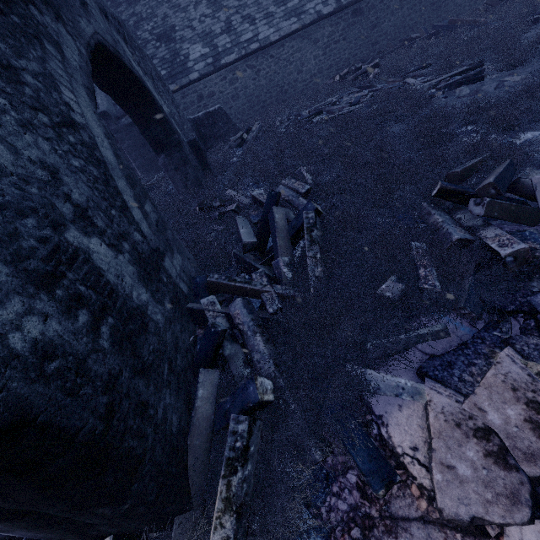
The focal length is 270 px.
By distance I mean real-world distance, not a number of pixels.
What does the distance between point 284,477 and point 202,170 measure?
8.25 m

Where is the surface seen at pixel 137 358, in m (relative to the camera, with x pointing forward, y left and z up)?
(2.04, 1.01, -0.67)

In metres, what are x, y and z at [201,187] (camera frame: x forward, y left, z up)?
(8.09, 2.06, 2.46)

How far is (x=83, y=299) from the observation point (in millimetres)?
1783

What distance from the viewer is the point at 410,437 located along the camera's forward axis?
6.41 ft

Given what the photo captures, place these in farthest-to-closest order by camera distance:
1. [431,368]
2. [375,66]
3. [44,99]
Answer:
1. [375,66]
2. [44,99]
3. [431,368]

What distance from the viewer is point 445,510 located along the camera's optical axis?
158 cm

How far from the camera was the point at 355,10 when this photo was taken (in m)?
12.6

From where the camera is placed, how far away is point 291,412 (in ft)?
7.49

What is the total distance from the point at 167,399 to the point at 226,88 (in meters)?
14.5

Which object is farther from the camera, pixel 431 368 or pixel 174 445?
pixel 431 368

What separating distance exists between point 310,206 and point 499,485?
3.44m

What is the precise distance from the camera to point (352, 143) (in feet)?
20.7

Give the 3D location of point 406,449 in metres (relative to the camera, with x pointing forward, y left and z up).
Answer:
(1.92, -0.97, -1.27)

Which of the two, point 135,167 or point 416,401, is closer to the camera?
point 416,401

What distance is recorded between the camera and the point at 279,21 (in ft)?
40.5

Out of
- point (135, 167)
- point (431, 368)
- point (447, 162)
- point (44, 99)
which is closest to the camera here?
point (431, 368)

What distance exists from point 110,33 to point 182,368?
619 cm

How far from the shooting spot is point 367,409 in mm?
2258

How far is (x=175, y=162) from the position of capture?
7.56 m

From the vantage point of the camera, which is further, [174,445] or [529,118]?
[529,118]

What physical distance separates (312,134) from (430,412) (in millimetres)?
7883

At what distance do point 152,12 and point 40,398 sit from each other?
59.6 ft
